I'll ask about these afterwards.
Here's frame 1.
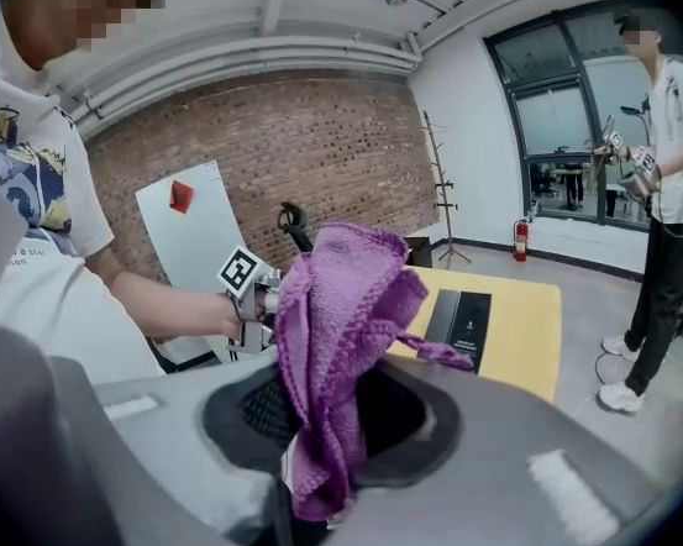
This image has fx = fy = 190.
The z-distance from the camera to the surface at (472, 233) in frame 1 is 2.24 metres.
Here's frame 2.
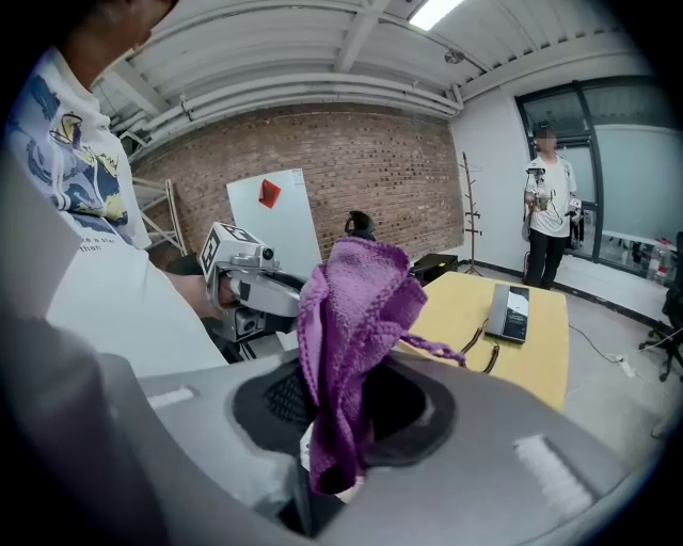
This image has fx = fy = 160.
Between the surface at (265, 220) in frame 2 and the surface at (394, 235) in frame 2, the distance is 1.60 metres.
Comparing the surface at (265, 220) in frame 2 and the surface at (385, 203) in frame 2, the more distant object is the surface at (385, 203) in frame 2.
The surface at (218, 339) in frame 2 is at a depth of 0.76 metres.
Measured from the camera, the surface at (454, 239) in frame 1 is 2.51 metres away.
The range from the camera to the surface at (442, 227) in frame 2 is 2.28 metres.
